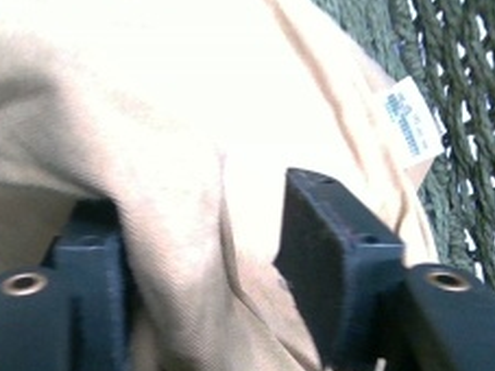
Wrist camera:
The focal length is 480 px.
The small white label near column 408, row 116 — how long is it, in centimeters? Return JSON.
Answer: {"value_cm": 3.2}
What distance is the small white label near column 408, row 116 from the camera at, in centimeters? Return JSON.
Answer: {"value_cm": 17.9}
